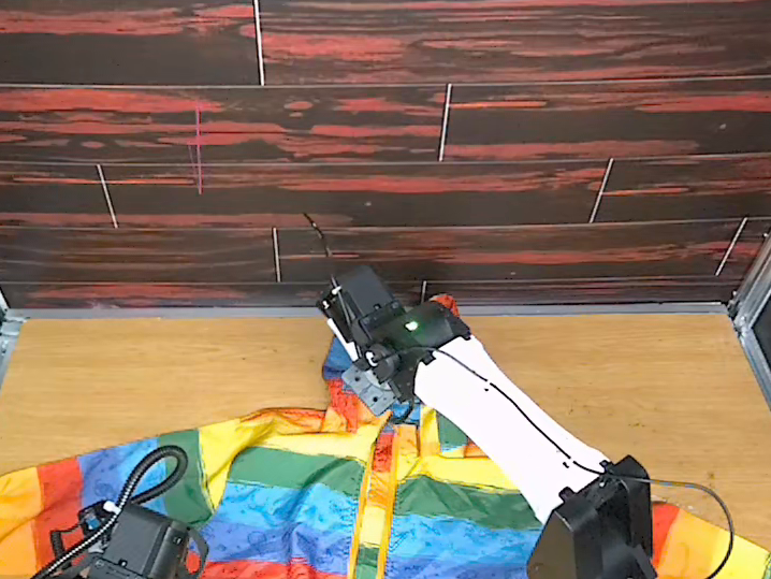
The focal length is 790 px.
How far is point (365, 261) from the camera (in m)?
1.177
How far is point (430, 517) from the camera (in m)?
0.990
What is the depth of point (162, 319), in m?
1.226
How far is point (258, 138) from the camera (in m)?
1.014
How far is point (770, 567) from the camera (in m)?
0.951
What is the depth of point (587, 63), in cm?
92.2
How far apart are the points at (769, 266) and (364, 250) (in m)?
0.599
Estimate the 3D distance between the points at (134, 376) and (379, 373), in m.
0.539
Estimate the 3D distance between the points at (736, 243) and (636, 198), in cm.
19.8
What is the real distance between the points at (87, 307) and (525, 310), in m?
0.701
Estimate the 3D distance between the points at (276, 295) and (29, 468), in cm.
44.5
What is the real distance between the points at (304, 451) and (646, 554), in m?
0.471
